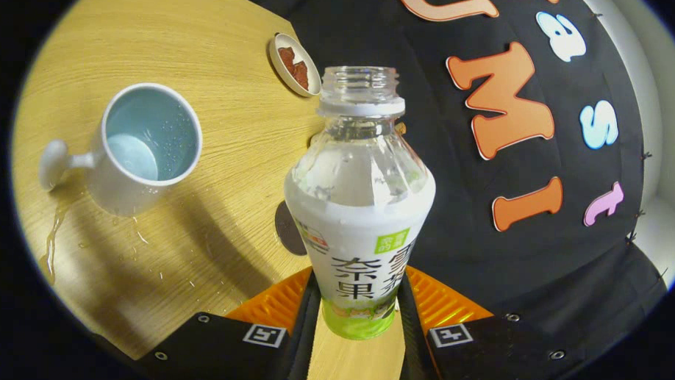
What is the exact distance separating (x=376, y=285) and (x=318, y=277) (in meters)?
0.032

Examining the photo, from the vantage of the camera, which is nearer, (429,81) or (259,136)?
(259,136)

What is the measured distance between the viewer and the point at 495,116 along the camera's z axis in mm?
557

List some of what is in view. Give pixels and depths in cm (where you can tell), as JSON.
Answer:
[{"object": "worktop", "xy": [178, 29]}, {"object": "uncapped bottle", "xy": [360, 205], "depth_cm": 7.6}, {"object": "cup", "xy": [145, 146]}, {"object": "small dish", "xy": [294, 64], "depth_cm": 55.3}]

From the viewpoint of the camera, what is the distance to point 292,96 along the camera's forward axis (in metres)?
0.555

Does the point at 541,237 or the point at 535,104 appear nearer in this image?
the point at 535,104

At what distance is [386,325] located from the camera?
0.153 m

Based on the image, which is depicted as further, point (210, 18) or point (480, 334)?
point (210, 18)

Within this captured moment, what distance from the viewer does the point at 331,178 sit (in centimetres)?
8.0

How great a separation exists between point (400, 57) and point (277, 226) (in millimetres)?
613

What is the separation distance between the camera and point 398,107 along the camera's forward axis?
75mm

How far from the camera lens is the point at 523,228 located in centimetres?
64.7

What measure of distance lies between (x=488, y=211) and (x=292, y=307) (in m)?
0.755

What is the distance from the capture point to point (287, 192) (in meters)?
0.089

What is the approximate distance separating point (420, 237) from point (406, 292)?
27.70 inches

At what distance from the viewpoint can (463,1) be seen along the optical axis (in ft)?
1.451

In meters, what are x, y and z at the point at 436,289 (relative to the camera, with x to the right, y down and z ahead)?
(0.051, 0.063, 0.112)

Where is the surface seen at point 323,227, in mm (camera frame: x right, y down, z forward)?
(-5, 15, 81)
